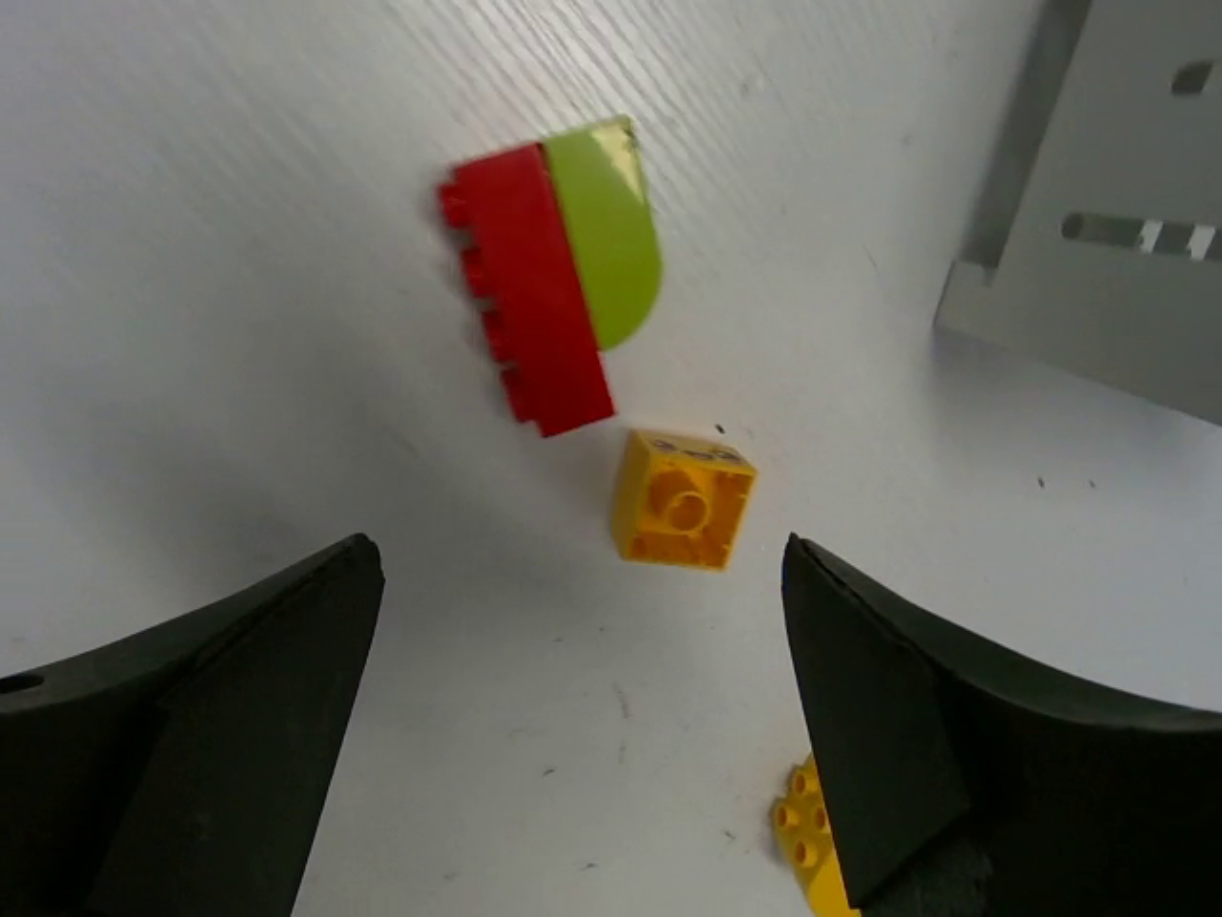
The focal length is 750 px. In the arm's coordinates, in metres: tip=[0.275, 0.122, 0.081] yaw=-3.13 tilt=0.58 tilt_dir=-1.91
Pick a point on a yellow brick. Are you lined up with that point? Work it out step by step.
Yellow brick: at (684, 488)
Spot straight below the gripper: (537, 446)
Gap right in the picture ≈ 0.037 m
Gap up in the picture ≈ -0.006 m
Picture right, in the arm's axes = (cos(yaw), sin(yaw)) = (cos(-3.13), sin(-3.13)) = (-1.000, -0.012)
Picture up, in the arm's axes = (-sin(yaw), cos(yaw)) = (0.012, -1.000)
Move = gap right * picture right + gap up * picture up = 0.037 * (-1.000, -0.012) + (-0.006) * (0.012, -1.000) = (-0.037, 0.006) m
Goal = tip + move = (0.275, 0.122) + (-0.037, 0.006) = (0.238, 0.128) m
Distance to move = sqrt((-0.037)^2 + 0.006^2) = 0.037 m
Lined up (within 0.02 m)? 0.037 >= 0.02, so no
